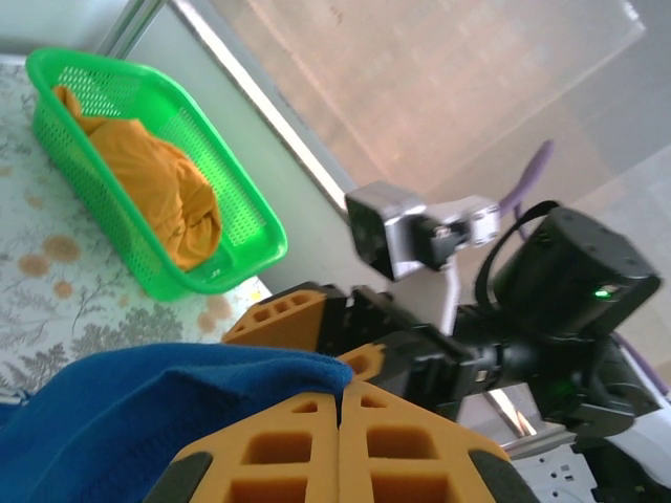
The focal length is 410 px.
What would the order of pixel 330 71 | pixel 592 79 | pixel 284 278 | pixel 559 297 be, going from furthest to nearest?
pixel 284 278 → pixel 330 71 → pixel 592 79 → pixel 559 297

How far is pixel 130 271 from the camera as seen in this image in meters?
0.54

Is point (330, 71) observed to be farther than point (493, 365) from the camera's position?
Yes

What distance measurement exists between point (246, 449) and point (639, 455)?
0.39 m

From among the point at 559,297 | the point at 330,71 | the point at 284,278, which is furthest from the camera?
the point at 284,278

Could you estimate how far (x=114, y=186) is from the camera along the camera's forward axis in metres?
0.46

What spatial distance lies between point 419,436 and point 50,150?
0.61 m

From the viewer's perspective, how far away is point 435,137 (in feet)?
2.22

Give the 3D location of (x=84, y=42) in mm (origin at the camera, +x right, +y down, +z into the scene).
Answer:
(-415, -352, 687)

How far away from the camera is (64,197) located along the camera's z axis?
0.52 meters

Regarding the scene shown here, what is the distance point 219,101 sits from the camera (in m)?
0.78

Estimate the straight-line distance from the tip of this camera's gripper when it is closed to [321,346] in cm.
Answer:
14.8

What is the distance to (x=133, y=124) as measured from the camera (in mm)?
562

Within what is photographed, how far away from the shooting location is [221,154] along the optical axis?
0.69 metres

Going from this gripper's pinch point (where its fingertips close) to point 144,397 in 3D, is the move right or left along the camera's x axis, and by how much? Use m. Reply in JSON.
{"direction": "left", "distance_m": 0.049}

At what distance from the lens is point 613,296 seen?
0.679 feet

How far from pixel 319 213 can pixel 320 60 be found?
0.27m

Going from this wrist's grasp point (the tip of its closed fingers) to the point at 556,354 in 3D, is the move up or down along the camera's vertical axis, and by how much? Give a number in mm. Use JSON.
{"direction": "down", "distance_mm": 26}

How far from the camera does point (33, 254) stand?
0.45 meters

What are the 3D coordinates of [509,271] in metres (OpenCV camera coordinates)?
(0.104, 0.012, 0.240)

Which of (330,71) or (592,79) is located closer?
(592,79)

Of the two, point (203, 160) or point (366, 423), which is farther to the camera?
point (203, 160)

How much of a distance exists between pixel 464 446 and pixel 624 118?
0.70 metres

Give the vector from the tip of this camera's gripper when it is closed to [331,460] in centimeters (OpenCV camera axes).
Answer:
(-0.2, -0.4, -3.2)

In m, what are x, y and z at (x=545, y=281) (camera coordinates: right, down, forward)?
(0.114, 0.016, 0.218)

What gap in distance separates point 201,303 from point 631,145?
672 millimetres

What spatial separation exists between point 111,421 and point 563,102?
2.279 feet
